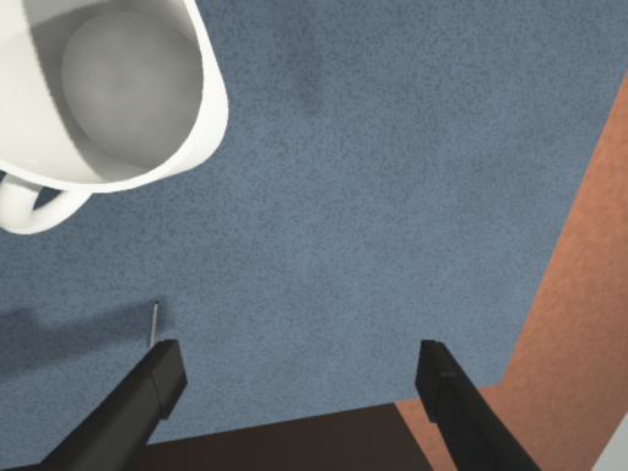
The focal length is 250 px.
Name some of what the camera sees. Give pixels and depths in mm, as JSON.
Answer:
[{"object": "mug", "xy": [101, 101], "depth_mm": 142}]

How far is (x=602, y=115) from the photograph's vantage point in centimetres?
23.8

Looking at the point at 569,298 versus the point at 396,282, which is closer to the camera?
the point at 396,282

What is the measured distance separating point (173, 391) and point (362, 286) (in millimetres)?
162

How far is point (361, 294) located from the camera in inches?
9.18

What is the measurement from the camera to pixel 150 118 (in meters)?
0.150

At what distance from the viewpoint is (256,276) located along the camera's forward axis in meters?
0.202

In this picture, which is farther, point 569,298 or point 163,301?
point 569,298

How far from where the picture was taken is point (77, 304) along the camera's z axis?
0.576 feet

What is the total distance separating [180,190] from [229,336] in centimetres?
12.4

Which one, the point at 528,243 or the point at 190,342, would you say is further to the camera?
the point at 528,243

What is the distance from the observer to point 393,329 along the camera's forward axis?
0.256 metres

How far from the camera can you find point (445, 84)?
19.1 cm

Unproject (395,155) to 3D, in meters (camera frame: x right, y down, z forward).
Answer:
(0.064, -0.063, 0.199)

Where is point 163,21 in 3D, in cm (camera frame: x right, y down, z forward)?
(-8.2, -11.7, 13.8)

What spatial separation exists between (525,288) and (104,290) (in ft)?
1.322

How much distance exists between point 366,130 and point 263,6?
97 mm

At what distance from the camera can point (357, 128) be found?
0.608 feet
